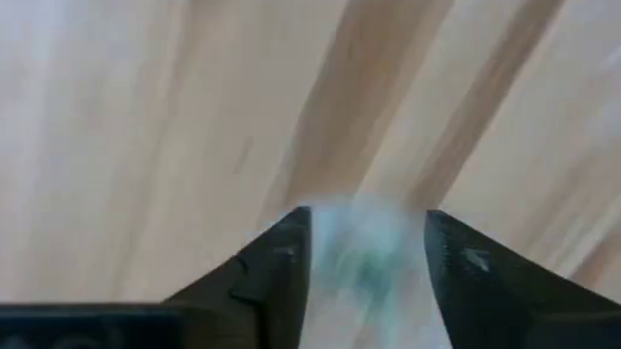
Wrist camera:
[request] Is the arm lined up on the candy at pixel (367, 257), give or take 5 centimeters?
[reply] No
